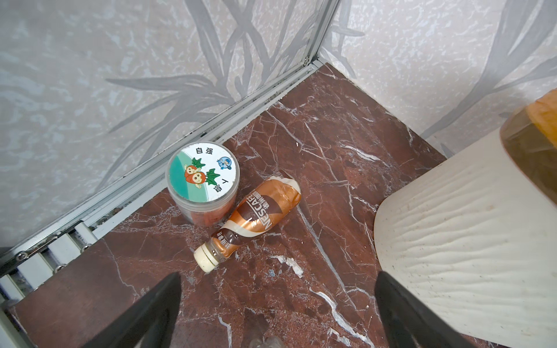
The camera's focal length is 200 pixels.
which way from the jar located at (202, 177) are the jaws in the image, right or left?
right
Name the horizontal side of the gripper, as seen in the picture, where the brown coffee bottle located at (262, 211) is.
left
